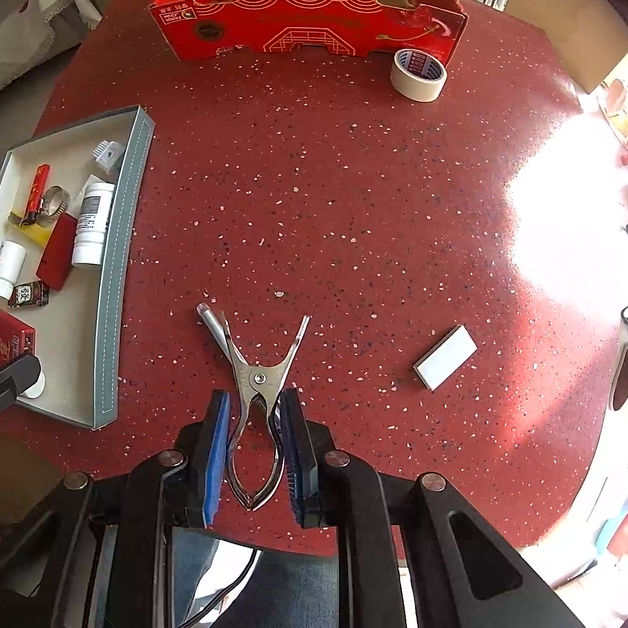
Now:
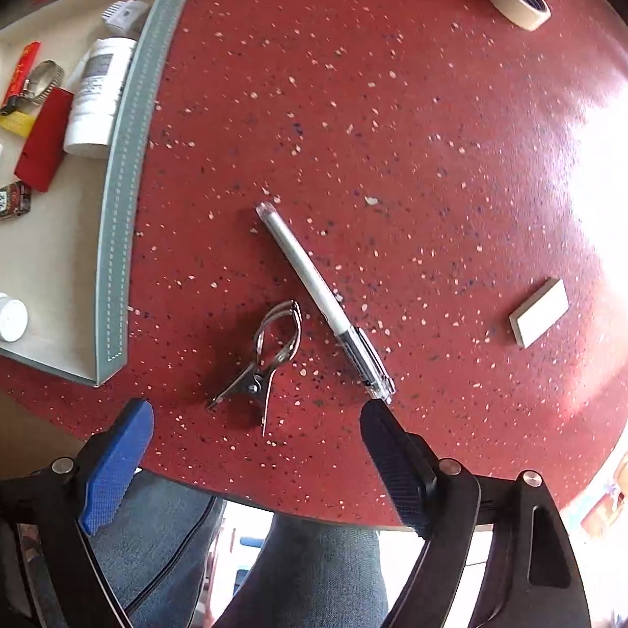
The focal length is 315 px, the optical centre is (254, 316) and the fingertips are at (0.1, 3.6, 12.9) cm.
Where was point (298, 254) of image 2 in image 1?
[224, 338]
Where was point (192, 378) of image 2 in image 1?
[163, 429]
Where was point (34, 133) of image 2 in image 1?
[49, 246]
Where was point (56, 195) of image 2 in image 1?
[67, 293]
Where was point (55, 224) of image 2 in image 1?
[66, 315]
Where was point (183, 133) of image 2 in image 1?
[151, 253]
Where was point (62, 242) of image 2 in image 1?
[71, 328]
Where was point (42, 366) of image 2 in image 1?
[54, 415]
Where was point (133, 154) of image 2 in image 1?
[118, 269]
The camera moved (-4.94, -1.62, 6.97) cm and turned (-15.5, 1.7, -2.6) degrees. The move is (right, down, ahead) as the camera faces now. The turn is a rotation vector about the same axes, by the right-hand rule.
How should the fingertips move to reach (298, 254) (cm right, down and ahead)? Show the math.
In image 1: (224, 338)
Lens distortion: small
Corrected for the turn = (224, 338) rotated by (15.5, -1.7, 2.6) degrees = (215, 250)
Parallax in x = 215 - 298 = -83 px
Pixels from centre = 215 - 254 = -39 px
Depth = (focal length * move right - pixels from centre * move ahead) / parallax = (315 * (-4.94) - (-39) * 6.97) / (-83) = (-1556.1 - (-271.83)) / (-83) = -1284.27 / (-83) = 15.5 cm
Right of the camera ~ 2.2 cm
Down from the camera ~ -3.2 cm
Offset = (right, down, depth) - fingertips = (2.2, -3.2, 15.5) - (0.1, 3.6, 12.9) = (2.1, -6.8, 2.6) cm
Between the fingers? no
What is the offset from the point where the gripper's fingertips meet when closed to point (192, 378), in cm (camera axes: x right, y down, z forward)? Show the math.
In image 1: (163, 429)
Lens distortion: too large to triangulate
Depth ~ 19.4 cm
Right of the camera = (x - centre x) * depth / focal length = (192 - 254) * 19.4 / 315 = -3.8 cm
Down from the camera = (y - centre y) * depth / focal length = (378 - 316) * 19.4 / 315 = 3.8 cm
Offset = (right, down, depth) - fingertips = (-3.8, 3.8, 19.4) - (0.1, 3.6, 12.9) = (-3.9, 0.2, 6.5) cm
Between the fingers? no
